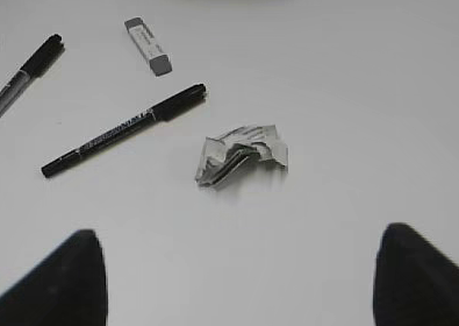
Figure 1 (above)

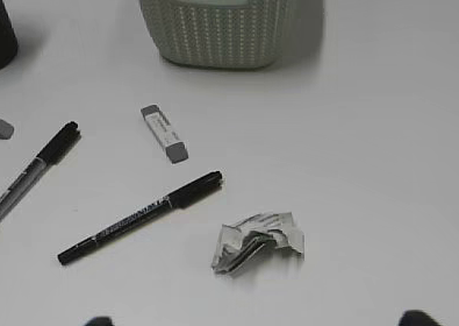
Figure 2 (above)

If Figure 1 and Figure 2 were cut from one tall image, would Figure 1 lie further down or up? down
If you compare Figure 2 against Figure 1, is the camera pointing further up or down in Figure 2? up
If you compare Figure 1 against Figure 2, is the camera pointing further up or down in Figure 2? up
